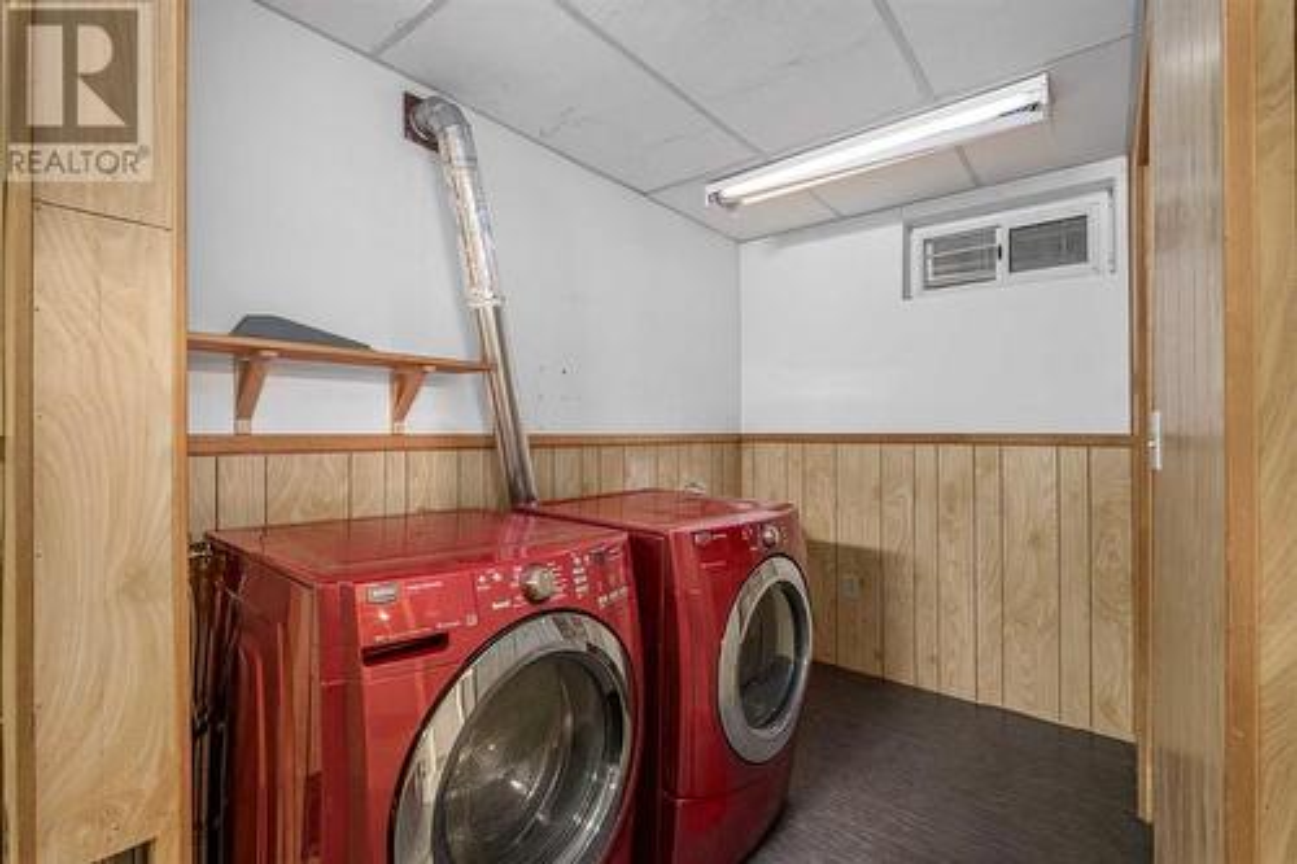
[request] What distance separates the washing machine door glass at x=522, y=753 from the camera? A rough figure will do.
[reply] 4 ft
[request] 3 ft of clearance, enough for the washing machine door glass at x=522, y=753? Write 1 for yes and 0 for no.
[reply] 1
